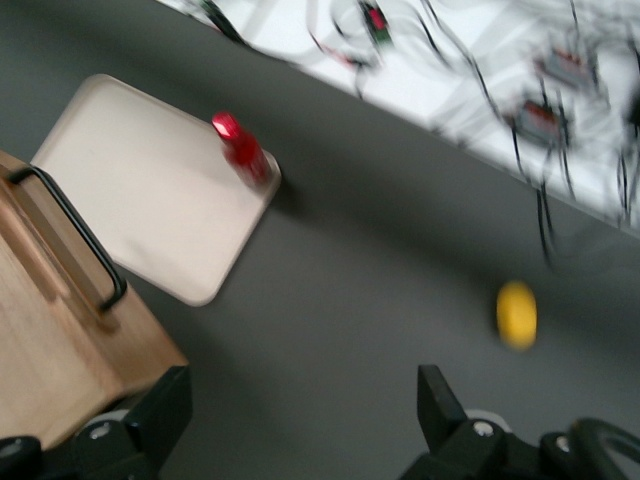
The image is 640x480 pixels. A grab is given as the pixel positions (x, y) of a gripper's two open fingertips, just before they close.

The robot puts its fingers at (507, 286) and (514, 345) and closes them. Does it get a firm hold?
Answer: Yes

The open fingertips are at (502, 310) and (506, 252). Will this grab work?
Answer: No

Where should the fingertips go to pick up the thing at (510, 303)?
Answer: [[489, 297], [536, 333]]

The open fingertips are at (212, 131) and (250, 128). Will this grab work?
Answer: Yes

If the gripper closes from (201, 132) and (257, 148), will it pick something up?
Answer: Yes

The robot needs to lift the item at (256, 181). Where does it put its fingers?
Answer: [[214, 146], [248, 122]]

